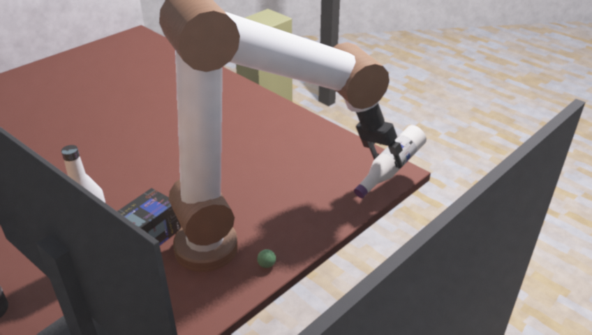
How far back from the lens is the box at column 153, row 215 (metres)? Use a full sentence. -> Relative to the camera, the box at column 153, row 215 sits at a depth of 1.26m.
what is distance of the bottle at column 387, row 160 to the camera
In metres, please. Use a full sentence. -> From the lens, the bottle at column 387, row 160 is about 1.38m away.
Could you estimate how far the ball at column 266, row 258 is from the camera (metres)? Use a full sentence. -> Looking through the camera, the ball at column 266, row 258 is about 1.23m away.
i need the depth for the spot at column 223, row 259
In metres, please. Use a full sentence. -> From where the picture was taken, the spot at column 223, row 259 is about 1.24m away.
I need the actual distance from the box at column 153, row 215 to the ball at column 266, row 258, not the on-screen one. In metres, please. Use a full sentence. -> The 3D distance between the box at column 153, row 215 and the ball at column 266, row 258 comes to 0.27m.
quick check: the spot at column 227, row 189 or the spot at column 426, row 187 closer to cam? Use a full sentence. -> Between the spot at column 227, row 189 and the spot at column 426, row 187, the one more in the foreground is the spot at column 227, row 189.
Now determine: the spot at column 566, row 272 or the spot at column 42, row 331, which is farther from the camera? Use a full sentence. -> Of the pair the spot at column 566, row 272 and the spot at column 42, row 331, the one farther out is the spot at column 566, row 272.
